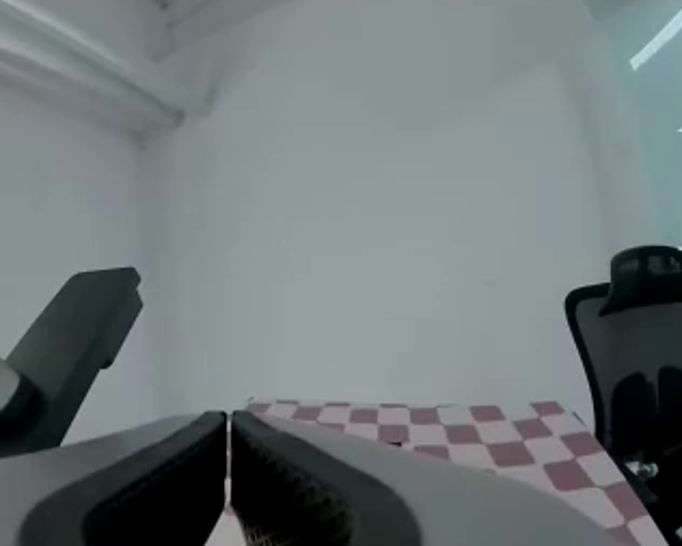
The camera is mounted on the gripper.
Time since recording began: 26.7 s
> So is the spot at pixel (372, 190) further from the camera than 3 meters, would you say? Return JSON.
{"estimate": false}
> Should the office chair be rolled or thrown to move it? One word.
Rolled
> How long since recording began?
It has been 26.7 s since recording began.
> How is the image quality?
Dim and slightly blurry
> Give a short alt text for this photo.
A robot gripper faces a checkered table and a black mesh chair in a white-walled room.
